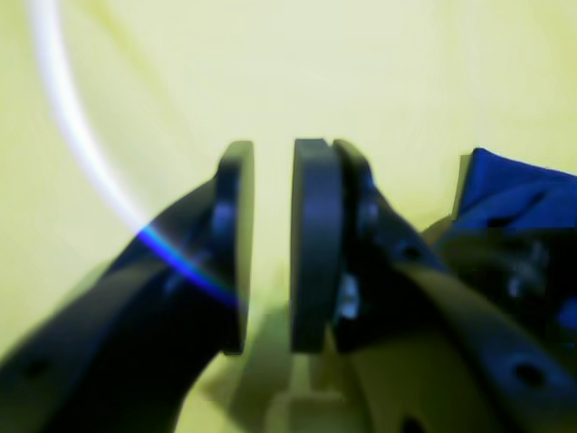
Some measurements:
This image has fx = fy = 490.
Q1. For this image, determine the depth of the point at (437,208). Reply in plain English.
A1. Relative to the camera, the point at (437,208) sits at a depth of 0.245 metres.

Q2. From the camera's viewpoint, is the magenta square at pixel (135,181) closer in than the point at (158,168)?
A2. I don't see a magenta square.

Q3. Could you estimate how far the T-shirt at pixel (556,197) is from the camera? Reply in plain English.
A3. The distance from the camera to the T-shirt at pixel (556,197) is 0.247 metres.

